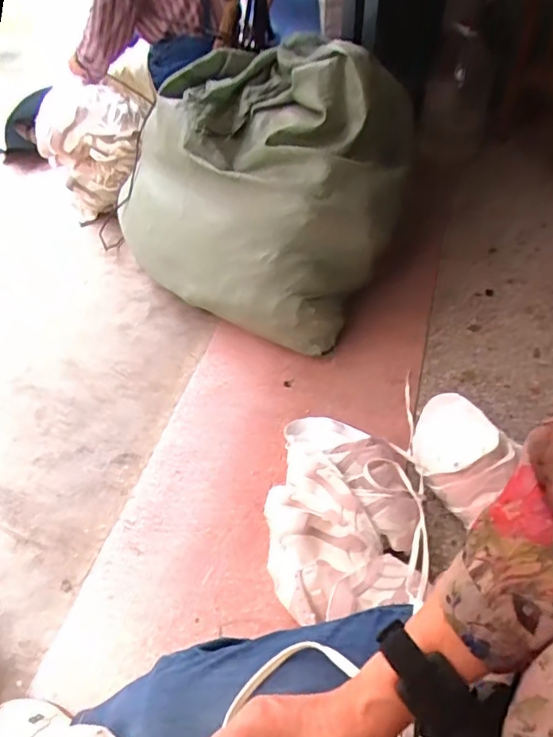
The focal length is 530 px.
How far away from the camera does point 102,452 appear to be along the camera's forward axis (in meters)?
1.14

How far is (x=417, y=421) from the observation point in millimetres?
1132

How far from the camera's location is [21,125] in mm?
2066

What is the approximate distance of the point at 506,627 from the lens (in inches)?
12.36

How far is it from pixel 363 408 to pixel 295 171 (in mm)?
532

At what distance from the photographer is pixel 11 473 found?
3.661 feet

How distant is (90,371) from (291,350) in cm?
50.8

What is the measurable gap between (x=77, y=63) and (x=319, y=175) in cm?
102.4

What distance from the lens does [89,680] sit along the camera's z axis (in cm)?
82.2

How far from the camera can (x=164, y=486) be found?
1055 mm

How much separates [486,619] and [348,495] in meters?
0.54

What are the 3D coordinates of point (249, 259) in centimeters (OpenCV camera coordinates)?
(-5.7, -23.6, 114.6)

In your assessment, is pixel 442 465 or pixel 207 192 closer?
pixel 442 465

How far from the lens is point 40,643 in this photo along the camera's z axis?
880mm

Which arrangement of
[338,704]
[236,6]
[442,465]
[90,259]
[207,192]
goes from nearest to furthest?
[338,704]
[442,465]
[207,192]
[236,6]
[90,259]

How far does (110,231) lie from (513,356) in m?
1.24

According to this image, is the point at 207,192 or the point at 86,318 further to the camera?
the point at 86,318

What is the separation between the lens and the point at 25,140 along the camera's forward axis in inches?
82.12

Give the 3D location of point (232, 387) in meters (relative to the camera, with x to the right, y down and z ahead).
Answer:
(-0.103, 0.043, 1.236)

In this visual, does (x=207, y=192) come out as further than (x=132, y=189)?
No

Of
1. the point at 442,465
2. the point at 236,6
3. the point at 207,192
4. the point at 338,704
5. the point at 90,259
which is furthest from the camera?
the point at 90,259

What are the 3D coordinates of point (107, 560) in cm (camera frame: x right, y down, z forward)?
(-30.4, 34.5, 95.6)

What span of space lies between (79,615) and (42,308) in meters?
0.98
